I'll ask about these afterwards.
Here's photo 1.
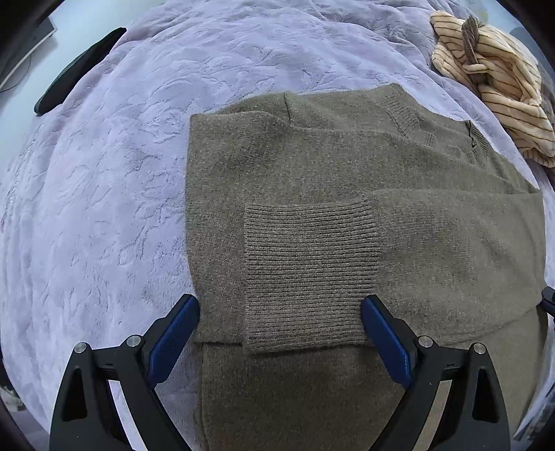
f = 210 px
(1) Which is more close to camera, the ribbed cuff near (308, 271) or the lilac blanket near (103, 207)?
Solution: The ribbed cuff.
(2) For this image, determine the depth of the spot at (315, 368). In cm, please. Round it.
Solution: 10 centimeters.
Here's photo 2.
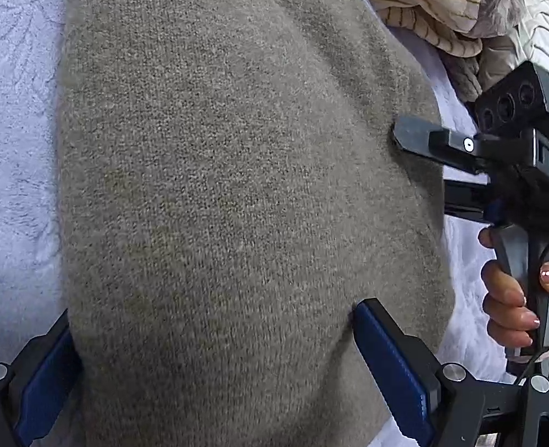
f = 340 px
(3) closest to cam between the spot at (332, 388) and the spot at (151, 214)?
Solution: The spot at (151, 214).
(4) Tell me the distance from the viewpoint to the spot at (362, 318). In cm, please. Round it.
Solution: 11 centimeters.
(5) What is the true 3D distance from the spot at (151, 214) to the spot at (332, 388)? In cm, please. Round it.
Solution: 9 centimeters.
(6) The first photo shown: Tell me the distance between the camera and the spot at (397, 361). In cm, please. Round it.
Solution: 6 centimeters.
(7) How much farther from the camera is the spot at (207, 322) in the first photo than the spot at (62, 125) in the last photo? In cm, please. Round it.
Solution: 3 centimeters.
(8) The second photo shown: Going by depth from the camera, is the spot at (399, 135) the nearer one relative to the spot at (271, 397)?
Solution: Nope.
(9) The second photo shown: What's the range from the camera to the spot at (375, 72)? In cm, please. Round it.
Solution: 15 centimeters.
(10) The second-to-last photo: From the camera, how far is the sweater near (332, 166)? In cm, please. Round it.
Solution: 13 centimeters.
